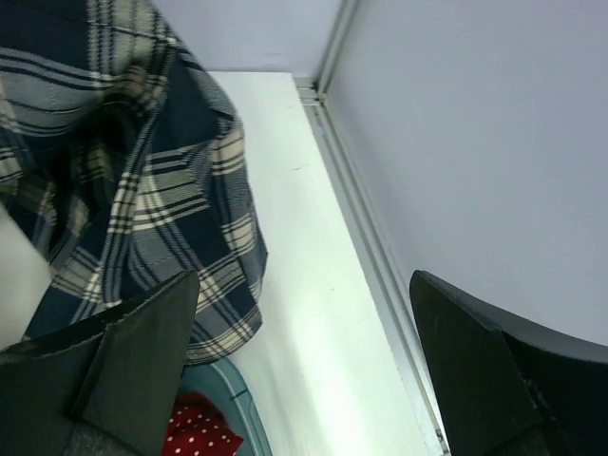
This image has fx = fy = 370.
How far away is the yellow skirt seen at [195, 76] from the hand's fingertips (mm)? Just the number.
Not in view.
Left of the end effector or right of it, where's the plaid skirt seen at [124, 190]?
left
